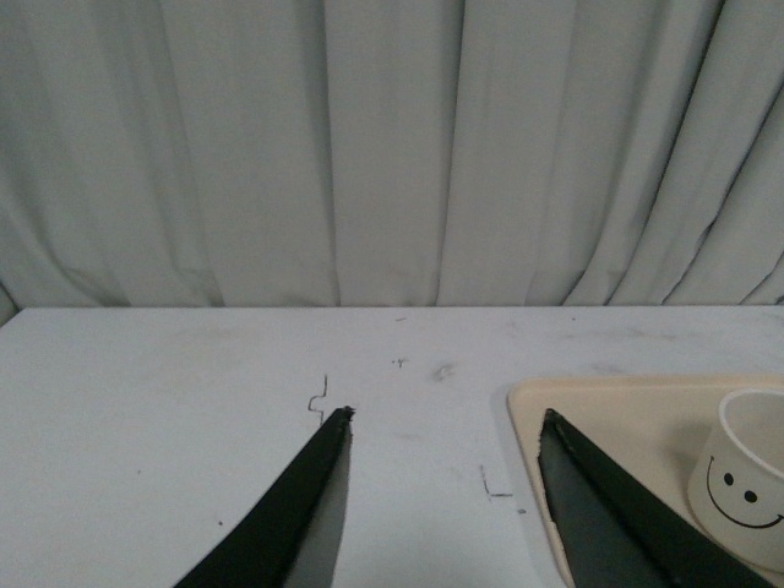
[request] The plate near (613, 418) — depth? Reply in plain English.
[reply] The camera is separated from the plate near (613, 418) by 45.0 centimetres.
[request] left or right for the plate near (613, 418)
Reply in plain English.
[reply] Relative to the end effector, the plate near (613, 418) falls on the right.
[request] Sideways distance, fingertips to the mug near (741, 479)? Reply in plain English.
[reply] The arm's lateral step to align the jaws with the mug near (741, 479) is 21.6 centimetres to the right.
[request] What is the projected distance from the fingertips to the mug near (741, 479) along the approach direction? Reply in plain English.
[reply] Projected onto the approach axis, the distance from the fingertips to the mug near (741, 479) comes to 13.4 centimetres.
